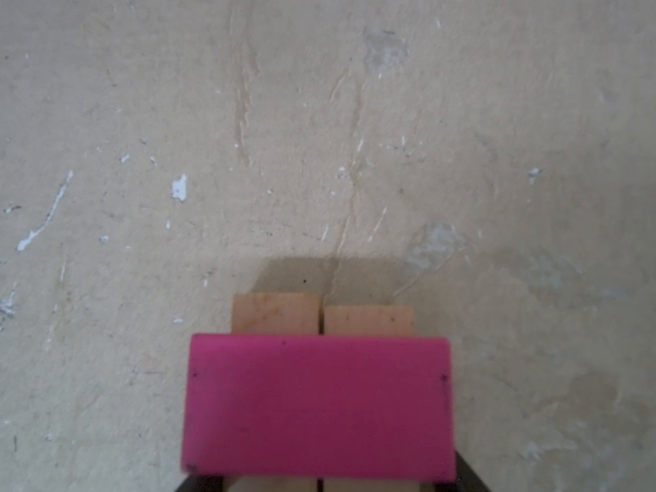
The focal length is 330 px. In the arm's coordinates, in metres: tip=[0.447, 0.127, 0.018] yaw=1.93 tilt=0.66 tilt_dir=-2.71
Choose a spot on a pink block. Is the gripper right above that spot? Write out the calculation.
Pink block: at (301, 406)
Spot straight below the gripper: (325, 465)
Gap right in the image ≈ -0.004 m
Gap up in the image ≈ 0.018 m
Image right, in the arm's axes = (cos(yaw), sin(yaw)) = (cos(1.93), sin(1.93)) = (-0.352, 0.936)
Image up, in the arm's axes = (-sin(yaw), cos(yaw)) = (-0.936, -0.352)
Move = gap right · image right + gap up · image up = -0.004 · (-0.352, 0.936) + 0.018 · (-0.936, -0.352) = (-0.015, -0.010) m
Goal = tip + move = (0.447, 0.127) + (-0.015, -0.010) = (0.432, 0.117) m
Length of the move = √((-0.015)² + (-0.010)²) = 0.018 m
Lined up (within 0.02 m)? 0.018 < 0.02, so yes
